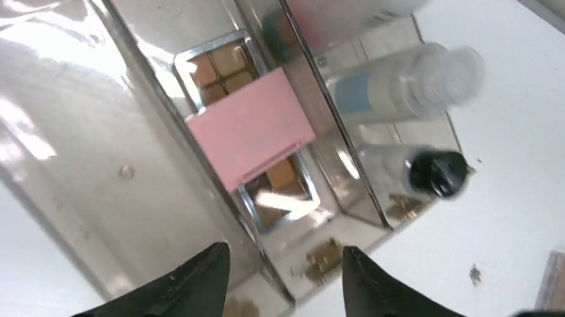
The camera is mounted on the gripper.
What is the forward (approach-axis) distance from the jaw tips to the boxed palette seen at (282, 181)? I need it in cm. Close to 10.3 centimeters.
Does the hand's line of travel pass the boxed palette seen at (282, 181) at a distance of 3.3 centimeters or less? No.
